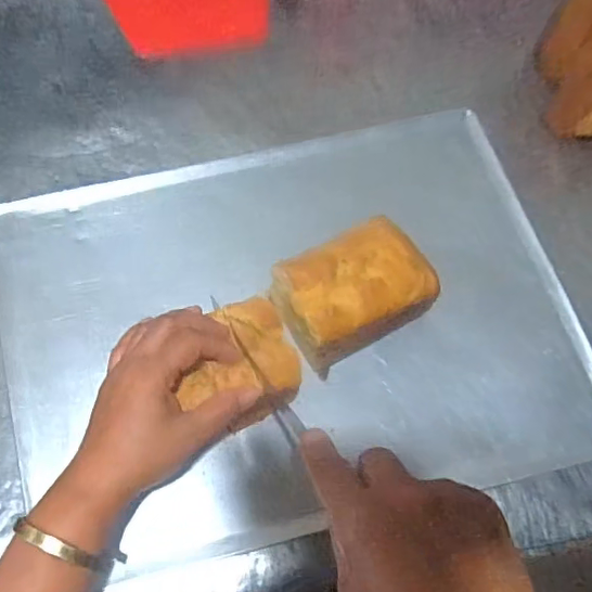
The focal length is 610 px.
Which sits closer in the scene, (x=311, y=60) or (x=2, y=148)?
(x=2, y=148)

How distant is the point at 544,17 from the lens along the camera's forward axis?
692 millimetres

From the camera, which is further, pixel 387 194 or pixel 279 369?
pixel 387 194

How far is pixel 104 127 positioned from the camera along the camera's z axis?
1.875 ft

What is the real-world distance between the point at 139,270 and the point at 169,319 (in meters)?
0.12

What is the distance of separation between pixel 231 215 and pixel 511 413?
27.5 cm

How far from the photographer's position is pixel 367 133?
1.947 feet

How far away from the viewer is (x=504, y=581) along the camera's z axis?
250 millimetres

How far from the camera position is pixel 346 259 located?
45.7 centimetres

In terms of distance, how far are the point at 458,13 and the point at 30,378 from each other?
0.56 meters

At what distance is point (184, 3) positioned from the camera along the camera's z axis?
0.64 metres

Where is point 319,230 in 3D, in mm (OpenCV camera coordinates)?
(16, -54, 535)

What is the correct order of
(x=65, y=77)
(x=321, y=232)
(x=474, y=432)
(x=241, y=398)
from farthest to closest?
(x=65, y=77)
(x=321, y=232)
(x=474, y=432)
(x=241, y=398)

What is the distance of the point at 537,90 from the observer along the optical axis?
0.65 m

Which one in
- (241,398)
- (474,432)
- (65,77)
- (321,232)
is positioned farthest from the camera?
(65,77)

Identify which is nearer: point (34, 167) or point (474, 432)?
point (474, 432)

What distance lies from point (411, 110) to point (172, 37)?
9.68 inches

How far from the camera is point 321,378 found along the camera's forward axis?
0.49m

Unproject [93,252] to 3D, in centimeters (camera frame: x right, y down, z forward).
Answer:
(-17.2, -3.7, 50.0)

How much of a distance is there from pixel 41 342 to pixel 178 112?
26.0 cm

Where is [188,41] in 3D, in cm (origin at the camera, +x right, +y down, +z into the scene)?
(-11.2, -25.2, 62.7)

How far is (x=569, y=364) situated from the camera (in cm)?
51.5

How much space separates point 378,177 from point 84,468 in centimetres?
36.6
